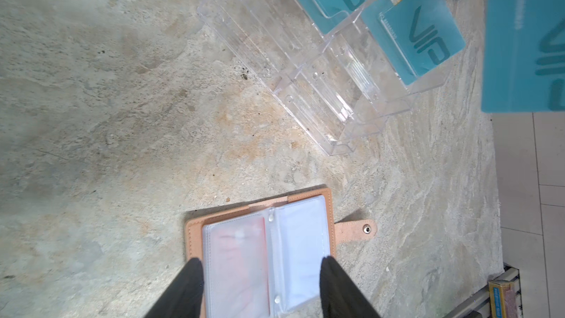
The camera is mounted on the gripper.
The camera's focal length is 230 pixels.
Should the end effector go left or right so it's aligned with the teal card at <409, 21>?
It's right for the teal card at <409, 21>.

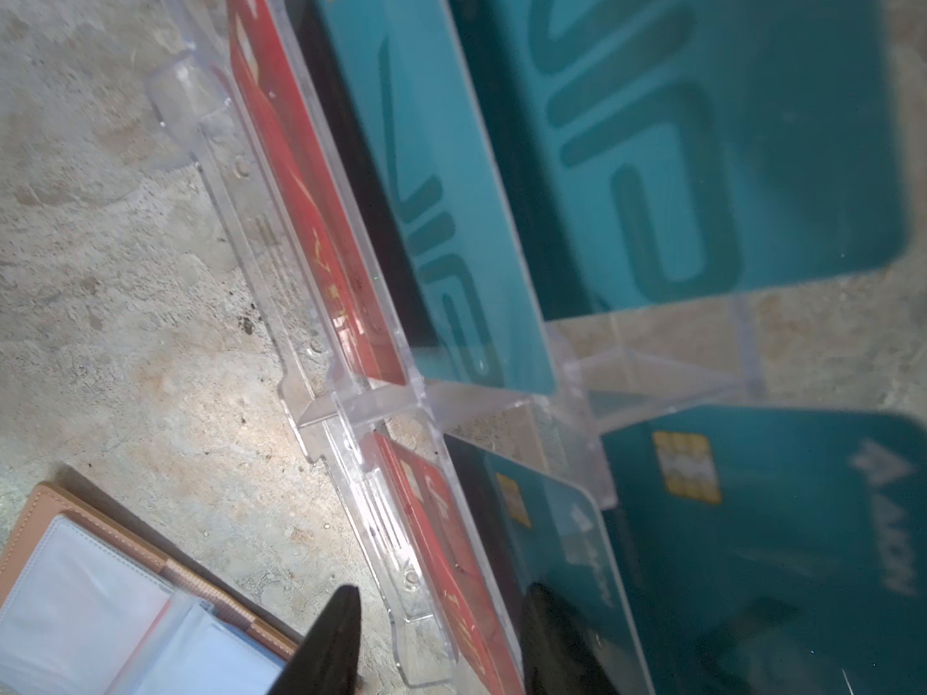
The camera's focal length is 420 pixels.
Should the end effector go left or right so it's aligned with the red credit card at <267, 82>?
It's left for the red credit card at <267, 82>.

